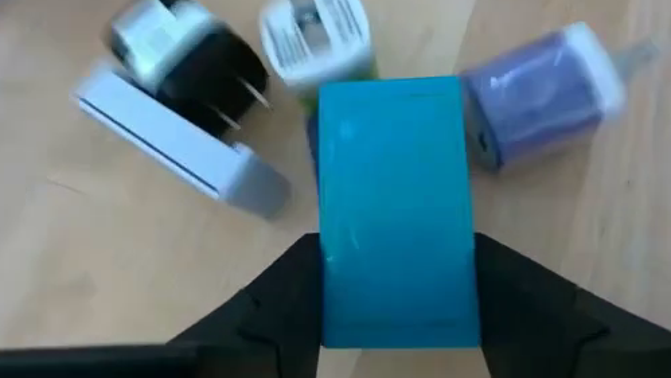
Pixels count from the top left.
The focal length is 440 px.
[INFO] measured depth of the teal rectangular plastic block @ (398, 211): 10.0 centimeters
[INFO] measured depth of pixel (98, 106): 13.2 centimeters
[INFO] measured depth of pixel (371, 58): 12.1 centimeters
[INFO] measured depth of pixel (386, 71): 15.0 centimeters
[INFO] measured depth of pixel (250, 80): 14.2 centimeters
[INFO] measured depth of pixel (374, 102): 10.8 centimeters
[INFO] camera range to pixel (664, 94): 12.8 centimeters
